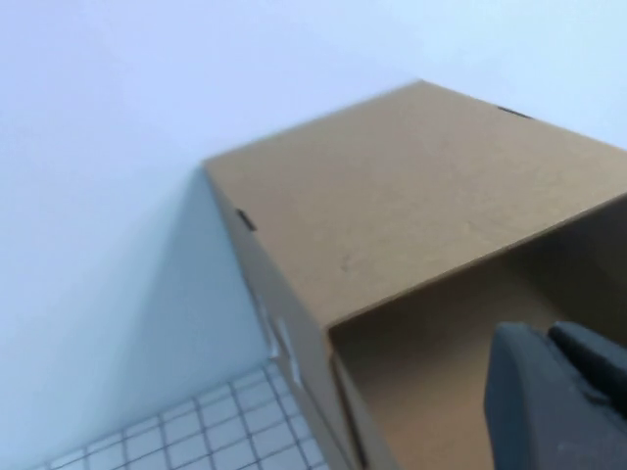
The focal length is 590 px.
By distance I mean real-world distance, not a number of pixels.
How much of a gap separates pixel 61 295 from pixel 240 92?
10.75 inches

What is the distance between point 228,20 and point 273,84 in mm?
74

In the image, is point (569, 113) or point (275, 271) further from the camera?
point (569, 113)

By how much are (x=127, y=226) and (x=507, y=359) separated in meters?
0.541

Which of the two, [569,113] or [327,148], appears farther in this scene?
[569,113]

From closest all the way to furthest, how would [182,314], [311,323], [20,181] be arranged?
[311,323]
[20,181]
[182,314]

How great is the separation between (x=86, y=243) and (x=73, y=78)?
0.528 feet

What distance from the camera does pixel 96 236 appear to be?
591 millimetres

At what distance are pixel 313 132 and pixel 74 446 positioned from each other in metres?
0.456

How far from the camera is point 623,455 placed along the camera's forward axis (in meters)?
0.070

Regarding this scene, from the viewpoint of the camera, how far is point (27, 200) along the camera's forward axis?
552 millimetres

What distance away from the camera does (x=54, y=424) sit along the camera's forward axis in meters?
0.674

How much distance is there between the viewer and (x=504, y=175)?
0.438 meters

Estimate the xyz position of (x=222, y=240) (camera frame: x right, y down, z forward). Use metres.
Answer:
(-0.091, -0.003, 0.641)

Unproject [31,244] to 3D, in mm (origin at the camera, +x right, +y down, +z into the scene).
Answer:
(-263, 2, 572)

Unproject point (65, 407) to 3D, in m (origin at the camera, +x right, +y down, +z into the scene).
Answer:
(-0.271, 0.185, 0.670)

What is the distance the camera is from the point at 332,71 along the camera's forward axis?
1.966 ft

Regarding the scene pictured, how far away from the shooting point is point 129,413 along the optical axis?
704 mm

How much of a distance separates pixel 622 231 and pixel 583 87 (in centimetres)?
34.7

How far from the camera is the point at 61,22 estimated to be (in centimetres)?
49.5

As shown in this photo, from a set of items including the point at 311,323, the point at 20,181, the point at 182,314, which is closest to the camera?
the point at 311,323

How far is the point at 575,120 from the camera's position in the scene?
0.740 meters
